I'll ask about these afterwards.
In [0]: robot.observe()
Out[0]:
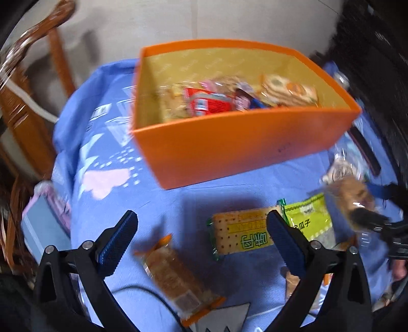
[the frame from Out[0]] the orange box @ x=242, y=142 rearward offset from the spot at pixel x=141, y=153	2.2 cm
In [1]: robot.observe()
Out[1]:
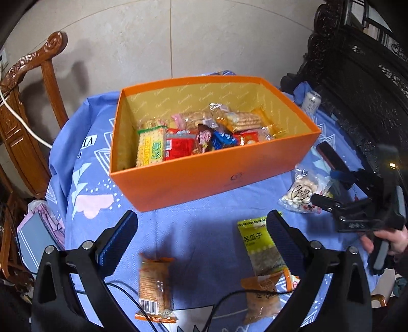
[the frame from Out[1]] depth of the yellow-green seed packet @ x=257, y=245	20.2 cm
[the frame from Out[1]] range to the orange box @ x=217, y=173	20.6 cm
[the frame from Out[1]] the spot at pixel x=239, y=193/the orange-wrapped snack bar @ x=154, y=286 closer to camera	the orange-wrapped snack bar @ x=154, y=286
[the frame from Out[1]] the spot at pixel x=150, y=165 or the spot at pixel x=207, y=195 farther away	the spot at pixel x=207, y=195
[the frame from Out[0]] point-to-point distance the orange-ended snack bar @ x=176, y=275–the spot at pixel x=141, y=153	12.9 cm
